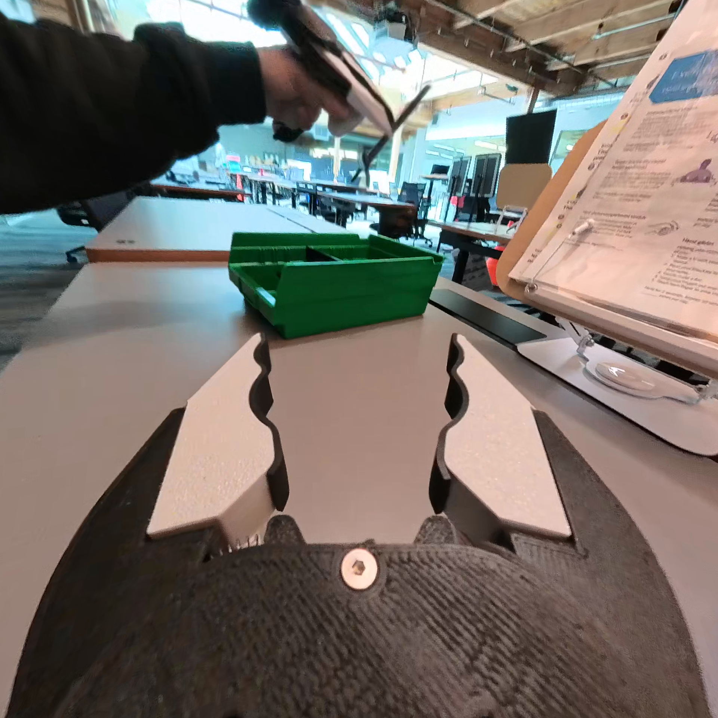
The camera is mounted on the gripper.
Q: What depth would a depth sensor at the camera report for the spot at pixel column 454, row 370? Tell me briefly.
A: Around 10.5 cm.
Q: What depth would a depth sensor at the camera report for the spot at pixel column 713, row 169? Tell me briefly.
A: Around 27.8 cm.
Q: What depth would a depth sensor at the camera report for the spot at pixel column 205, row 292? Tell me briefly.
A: Around 52.0 cm.
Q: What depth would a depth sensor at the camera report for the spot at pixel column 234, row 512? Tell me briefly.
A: Around 6.3 cm.
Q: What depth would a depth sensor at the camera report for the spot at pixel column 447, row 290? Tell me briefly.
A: Around 69.2 cm.
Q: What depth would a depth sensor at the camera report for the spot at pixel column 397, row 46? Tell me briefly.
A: Around 422.7 cm.
